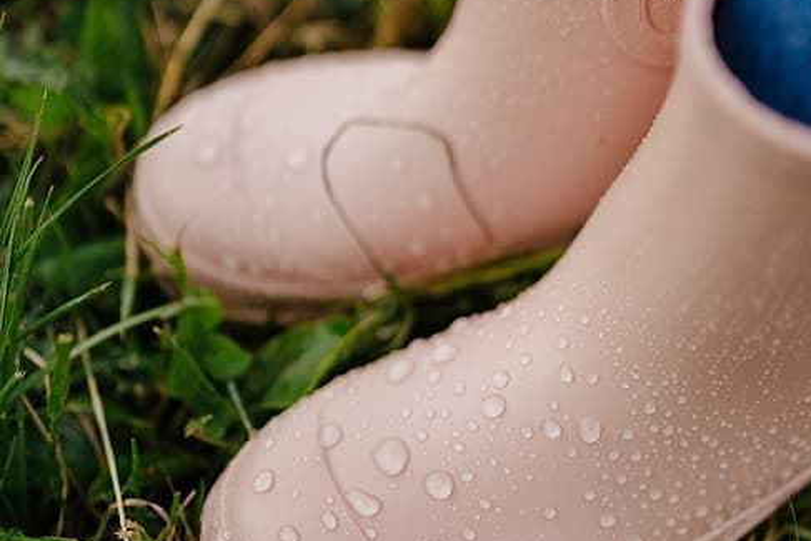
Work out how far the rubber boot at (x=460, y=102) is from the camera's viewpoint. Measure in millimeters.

469 mm

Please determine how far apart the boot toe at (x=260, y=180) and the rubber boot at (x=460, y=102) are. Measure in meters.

0.060 m

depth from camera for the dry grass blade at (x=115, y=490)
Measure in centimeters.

44.5 cm

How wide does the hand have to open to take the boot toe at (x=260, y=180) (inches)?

2.7 in

